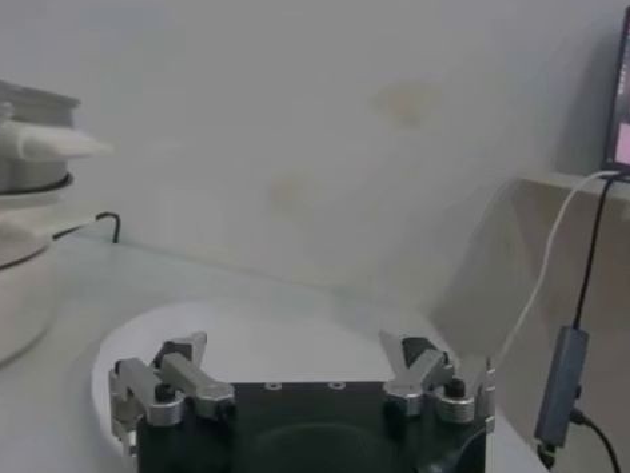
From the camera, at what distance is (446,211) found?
2.414ft

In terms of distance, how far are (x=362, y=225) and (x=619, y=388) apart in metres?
0.51

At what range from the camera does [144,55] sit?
0.66 meters

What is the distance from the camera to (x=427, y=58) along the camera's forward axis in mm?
682

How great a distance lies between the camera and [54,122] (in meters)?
0.33

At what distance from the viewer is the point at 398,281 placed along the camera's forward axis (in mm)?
754

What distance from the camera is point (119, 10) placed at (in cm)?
63.9

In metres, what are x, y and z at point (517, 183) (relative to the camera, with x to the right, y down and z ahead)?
(0.322, -0.084, 0.738)

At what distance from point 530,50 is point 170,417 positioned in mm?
752

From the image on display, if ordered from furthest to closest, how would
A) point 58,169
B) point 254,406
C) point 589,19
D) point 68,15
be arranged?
1. point 589,19
2. point 68,15
3. point 58,169
4. point 254,406

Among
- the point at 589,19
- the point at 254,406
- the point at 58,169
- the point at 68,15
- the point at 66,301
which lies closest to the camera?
the point at 254,406

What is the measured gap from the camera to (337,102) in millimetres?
685

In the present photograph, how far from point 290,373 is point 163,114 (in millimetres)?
454

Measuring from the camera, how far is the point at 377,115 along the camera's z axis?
69.4 centimetres

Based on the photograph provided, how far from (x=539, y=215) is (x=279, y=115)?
453mm

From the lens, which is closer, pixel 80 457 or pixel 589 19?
pixel 80 457

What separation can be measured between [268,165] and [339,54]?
197 mm

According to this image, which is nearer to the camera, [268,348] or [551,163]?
[268,348]

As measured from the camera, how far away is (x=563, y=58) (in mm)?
705

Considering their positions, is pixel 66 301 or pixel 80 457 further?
pixel 66 301

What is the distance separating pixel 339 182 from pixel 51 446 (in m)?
0.53

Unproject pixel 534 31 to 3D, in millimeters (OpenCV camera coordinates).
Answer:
(327, -307, 691)

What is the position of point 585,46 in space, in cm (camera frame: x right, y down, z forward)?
(40.8, -28.9, 70.6)
